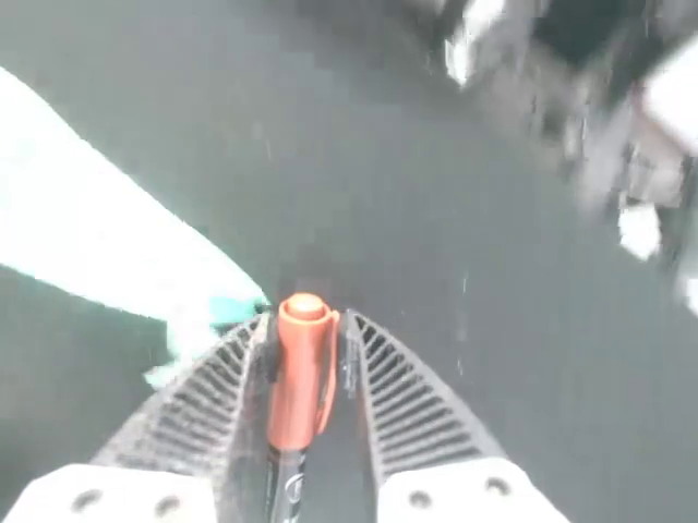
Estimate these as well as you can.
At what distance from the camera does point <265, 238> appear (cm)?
37.7 centimetres.
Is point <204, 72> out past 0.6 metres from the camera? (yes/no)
No.
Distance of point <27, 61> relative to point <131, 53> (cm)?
7.7 centimetres.
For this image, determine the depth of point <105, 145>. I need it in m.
0.375 metres.
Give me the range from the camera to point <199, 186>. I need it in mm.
380 millimetres.
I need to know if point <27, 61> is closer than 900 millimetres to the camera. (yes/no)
Yes.
